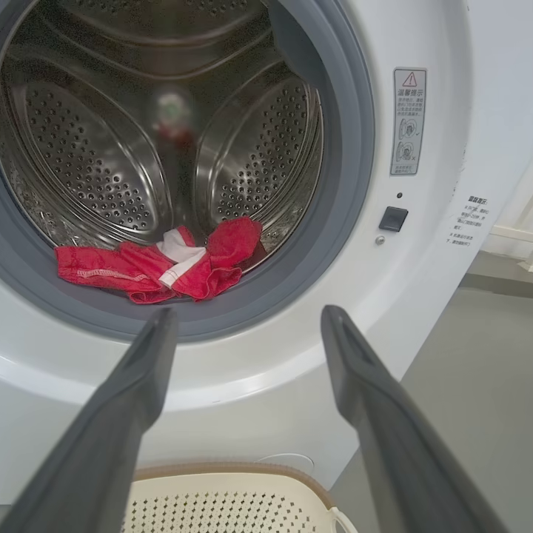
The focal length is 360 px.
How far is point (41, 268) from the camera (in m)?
0.325
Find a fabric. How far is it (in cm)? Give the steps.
Position in the image: (170, 269)
Opposite edges: (69, 281), (253, 254)
Size in pixels = sqrt((253 - 69)**2 + (281 - 254)**2) = 186 px
True size ~ 19.7 cm
Distance = focal length * true size / size in pixels = 360 * 19.7 / 186 = 38.1 cm
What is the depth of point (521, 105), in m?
0.282
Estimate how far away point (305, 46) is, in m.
0.259
